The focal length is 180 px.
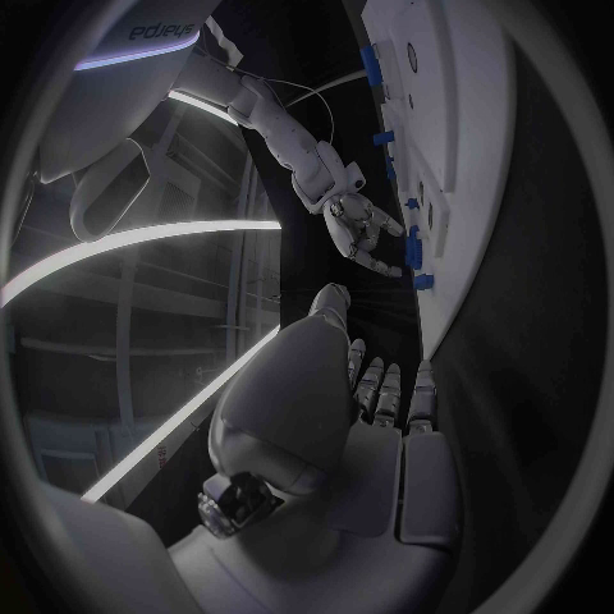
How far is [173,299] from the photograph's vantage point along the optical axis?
1659 millimetres

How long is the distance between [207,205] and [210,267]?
92.2 centimetres

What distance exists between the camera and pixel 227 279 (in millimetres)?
2503

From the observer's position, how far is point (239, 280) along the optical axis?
8.221ft

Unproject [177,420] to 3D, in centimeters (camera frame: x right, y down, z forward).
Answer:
(-105.4, 71.4, 105.2)

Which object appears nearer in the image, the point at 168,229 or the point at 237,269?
the point at 168,229

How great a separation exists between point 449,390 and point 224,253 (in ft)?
9.26

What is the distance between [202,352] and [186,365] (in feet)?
0.88

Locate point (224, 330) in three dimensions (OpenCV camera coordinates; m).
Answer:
(-1.251, 0.266, 2.395)

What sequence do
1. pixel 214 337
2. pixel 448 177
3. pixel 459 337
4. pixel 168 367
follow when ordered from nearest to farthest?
pixel 448 177 < pixel 459 337 < pixel 168 367 < pixel 214 337

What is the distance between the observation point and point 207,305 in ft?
6.82

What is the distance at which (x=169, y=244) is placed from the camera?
1.70 metres

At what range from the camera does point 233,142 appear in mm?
2696

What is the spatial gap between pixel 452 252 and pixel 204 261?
8.631ft

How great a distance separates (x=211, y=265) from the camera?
226.9cm

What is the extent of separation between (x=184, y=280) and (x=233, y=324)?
2.740 ft

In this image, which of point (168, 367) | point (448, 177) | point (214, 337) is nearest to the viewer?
point (448, 177)

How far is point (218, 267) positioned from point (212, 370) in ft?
3.88

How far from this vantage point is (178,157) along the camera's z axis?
5.953 feet

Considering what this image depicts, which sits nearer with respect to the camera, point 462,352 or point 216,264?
point 462,352

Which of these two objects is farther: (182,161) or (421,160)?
(182,161)

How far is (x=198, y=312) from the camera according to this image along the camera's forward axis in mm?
1959

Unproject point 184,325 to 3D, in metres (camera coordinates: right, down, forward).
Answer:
(-1.555, 0.175, 1.862)
